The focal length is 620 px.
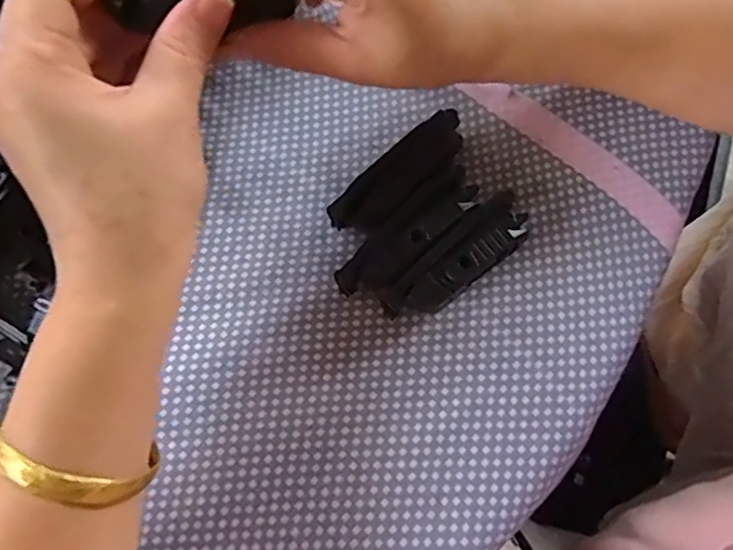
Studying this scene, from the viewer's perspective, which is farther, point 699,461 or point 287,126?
point 699,461

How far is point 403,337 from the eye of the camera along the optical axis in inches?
11.32

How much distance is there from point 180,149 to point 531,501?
20.2cm

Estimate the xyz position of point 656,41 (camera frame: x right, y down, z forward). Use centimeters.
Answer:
(12.8, -10.3, 25.7)

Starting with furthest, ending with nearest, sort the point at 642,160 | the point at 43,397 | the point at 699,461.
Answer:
the point at 699,461, the point at 642,160, the point at 43,397

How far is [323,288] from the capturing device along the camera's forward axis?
29.5 cm

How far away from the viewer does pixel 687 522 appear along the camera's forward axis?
28.5 cm

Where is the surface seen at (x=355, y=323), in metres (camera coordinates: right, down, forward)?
(-0.005, 0.022, 0.290)

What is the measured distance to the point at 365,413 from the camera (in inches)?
11.05

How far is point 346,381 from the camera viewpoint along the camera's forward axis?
285mm

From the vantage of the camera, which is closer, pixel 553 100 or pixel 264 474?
pixel 264 474

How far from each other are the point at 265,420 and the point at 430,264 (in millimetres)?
102

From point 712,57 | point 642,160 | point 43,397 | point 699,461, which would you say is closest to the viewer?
point 43,397

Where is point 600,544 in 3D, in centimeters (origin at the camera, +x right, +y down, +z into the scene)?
(12.1, 13.8, 32.0)

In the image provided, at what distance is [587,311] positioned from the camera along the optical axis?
11.17 inches

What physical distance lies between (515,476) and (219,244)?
17.4 cm

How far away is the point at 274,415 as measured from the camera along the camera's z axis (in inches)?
11.22

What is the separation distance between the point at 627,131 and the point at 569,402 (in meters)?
0.139

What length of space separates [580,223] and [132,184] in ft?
0.667

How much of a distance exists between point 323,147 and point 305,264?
2.46 inches

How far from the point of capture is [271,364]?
0.288m

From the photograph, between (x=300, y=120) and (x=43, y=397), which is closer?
(x=43, y=397)

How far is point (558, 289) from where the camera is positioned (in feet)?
0.941
